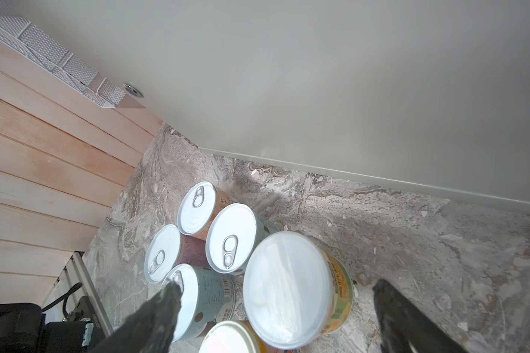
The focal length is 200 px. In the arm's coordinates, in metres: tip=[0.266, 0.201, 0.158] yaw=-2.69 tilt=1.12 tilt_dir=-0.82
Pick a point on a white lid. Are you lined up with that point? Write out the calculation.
White lid: at (287, 299)
Where the gripper would land if it went straight down: (316, 298)
Offset right in the image ≈ -0.022 m
Offset up in the image ≈ 0.000 m
Image right, in the arm's axes = (cos(yaw), sin(yaw)) = (cos(-2.69), sin(-2.69)) = (-0.900, -0.436)
Image up, in the arm's axes = (-sin(yaw), cos(yaw)) = (0.436, -0.900)
Move = offset right × image right + offset up × image up = -0.022 × (-0.900, -0.436) + 0.000 × (0.436, -0.900) = (0.020, 0.010) m
New position = tip + move = (0.266, 0.201) + (0.020, 0.010) = (0.286, 0.211) m
Distance to move = √(0.020² + 0.010²) = 0.022 m
Lined up (within 0.02 m)? 0.022 ≥ 0.02, so no
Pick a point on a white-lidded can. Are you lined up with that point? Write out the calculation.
White-lidded can: at (239, 228)
Where the gripper would land if it went straight down: (316, 298)
Offset right in the image ≈ -0.094 m
Offset up in the image ≈ 0.070 m
Image right, in the arm's axes = (cos(yaw), sin(yaw)) = (cos(-2.69), sin(-2.69)) = (-0.900, -0.436)
Image up, in the arm's axes = (-sin(yaw), cos(yaw)) = (0.436, -0.900)
Move = offset right × image right + offset up × image up = -0.094 × (-0.900, -0.436) + 0.070 × (0.436, -0.900) = (0.115, -0.022) m
New position = tip + move = (0.266, 0.201) + (0.115, -0.022) = (0.381, 0.179) m
Distance to move = √(0.115² + (-0.022)²) = 0.117 m
Lined up (within 0.02 m)? 0.117 ≥ 0.02, so no
